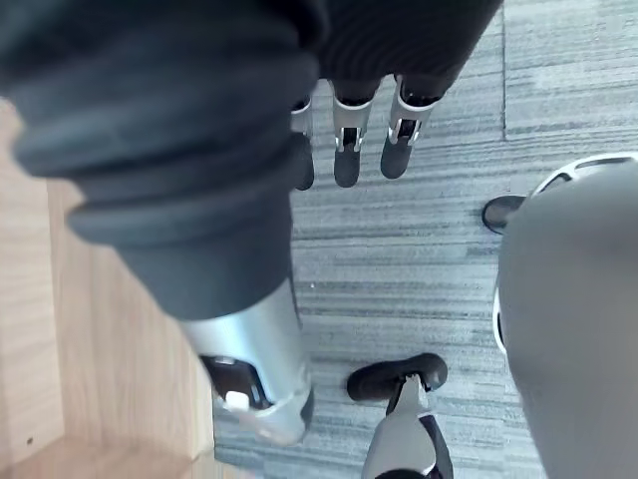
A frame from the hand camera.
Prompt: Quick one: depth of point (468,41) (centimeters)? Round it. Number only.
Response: 7

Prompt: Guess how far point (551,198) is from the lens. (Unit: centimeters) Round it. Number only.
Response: 15

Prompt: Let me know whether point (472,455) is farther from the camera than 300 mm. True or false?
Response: true

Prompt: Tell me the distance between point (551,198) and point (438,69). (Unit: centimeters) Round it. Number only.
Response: 11

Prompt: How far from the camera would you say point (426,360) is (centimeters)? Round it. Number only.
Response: 55

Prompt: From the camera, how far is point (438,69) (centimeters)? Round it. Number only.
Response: 8

